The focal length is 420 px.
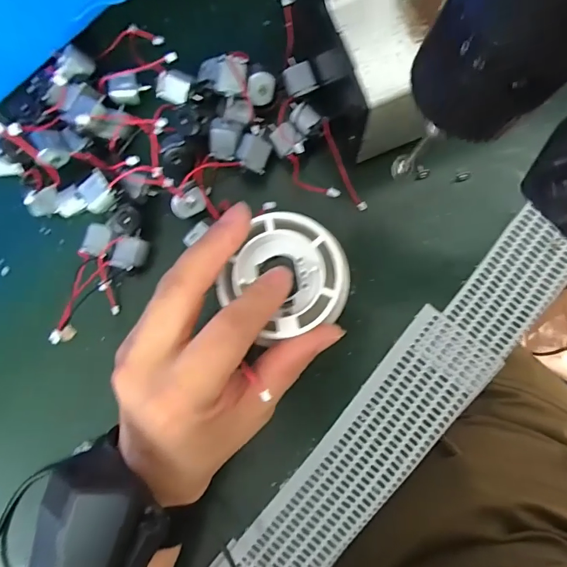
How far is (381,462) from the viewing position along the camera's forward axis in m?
0.251

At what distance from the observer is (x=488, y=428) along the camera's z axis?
337 millimetres

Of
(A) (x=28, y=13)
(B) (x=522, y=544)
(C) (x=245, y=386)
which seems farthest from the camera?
(B) (x=522, y=544)

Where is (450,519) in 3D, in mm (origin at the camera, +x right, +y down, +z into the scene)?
(111, 157, 281)

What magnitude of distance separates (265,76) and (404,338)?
17.9cm

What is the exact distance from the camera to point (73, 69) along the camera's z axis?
258 mm

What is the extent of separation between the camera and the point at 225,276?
185 millimetres

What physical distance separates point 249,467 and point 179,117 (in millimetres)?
253

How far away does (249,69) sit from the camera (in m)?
0.256

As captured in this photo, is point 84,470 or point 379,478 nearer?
point 84,470

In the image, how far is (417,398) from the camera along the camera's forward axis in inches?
9.96

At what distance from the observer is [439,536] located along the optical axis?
0.278 metres

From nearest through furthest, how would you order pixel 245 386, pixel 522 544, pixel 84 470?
pixel 84 470, pixel 245 386, pixel 522 544

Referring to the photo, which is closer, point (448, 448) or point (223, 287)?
point (223, 287)

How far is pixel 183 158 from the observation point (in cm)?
25.9

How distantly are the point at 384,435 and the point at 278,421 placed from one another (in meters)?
0.105

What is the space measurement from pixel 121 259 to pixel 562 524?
1.075 ft

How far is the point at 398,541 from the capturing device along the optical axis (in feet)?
0.918

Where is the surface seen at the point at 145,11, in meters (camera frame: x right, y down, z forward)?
(-0.091, -0.181, 0.281)

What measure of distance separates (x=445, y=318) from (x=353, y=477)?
0.360 feet

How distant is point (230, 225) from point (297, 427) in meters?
0.215

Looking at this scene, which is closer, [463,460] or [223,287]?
[223,287]

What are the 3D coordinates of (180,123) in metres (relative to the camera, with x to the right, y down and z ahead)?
(-0.061, -0.094, 0.250)
